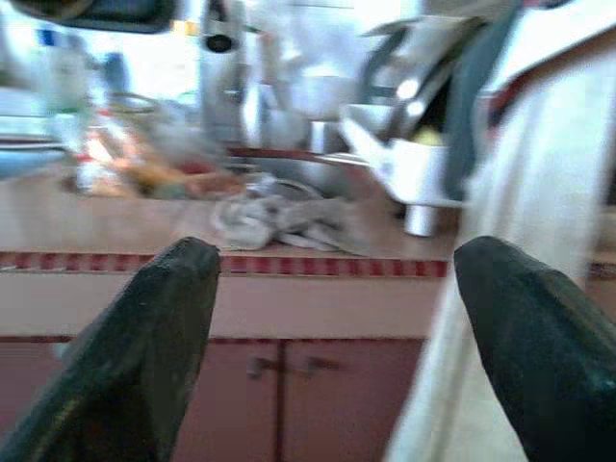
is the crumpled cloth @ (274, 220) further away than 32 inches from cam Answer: no
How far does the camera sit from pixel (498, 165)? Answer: 27.6 centimeters
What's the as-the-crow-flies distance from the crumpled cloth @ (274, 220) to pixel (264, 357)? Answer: 16.5 centimeters
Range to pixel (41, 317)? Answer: 33.3 centimeters
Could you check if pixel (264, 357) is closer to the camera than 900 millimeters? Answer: yes
